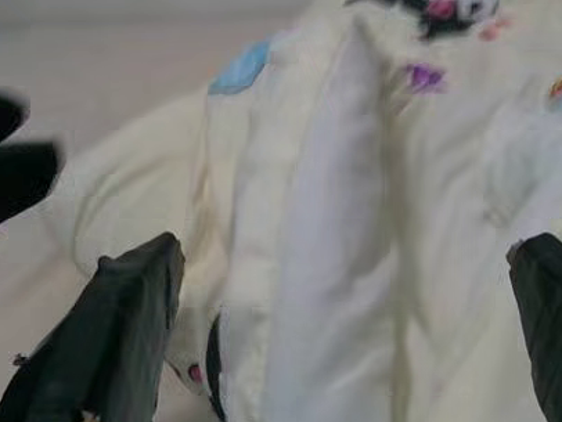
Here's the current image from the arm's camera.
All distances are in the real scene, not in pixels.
What's the straight distance from the point at (550, 68) over to the point at (182, 353)?
~0.476 m

Do you think the point at (415, 10) or the point at (550, 68) is closer to the camera?
The point at (550, 68)

Measure how far the point at (244, 190) and the point at (402, 14) are from each other.
~0.593 m

